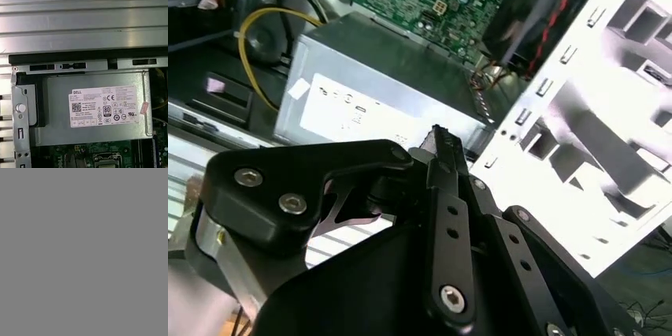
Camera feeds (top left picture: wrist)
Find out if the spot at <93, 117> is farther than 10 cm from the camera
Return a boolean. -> True
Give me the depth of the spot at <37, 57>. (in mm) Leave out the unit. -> 209
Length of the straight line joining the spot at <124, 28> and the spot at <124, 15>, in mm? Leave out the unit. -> 27
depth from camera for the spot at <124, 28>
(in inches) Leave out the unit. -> 16
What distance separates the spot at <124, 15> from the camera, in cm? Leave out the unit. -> 40
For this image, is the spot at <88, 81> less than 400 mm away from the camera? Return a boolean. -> True
